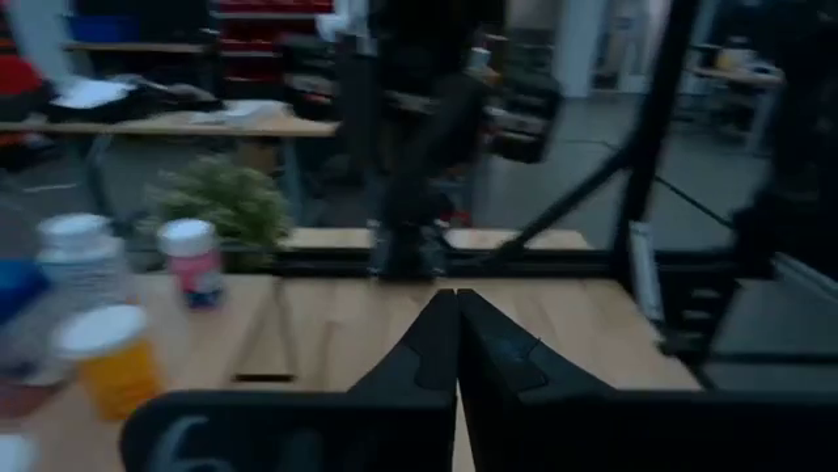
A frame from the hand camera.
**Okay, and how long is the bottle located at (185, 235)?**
8.1 centimetres, roughly.

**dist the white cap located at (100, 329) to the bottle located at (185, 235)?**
I get 10.9 centimetres.

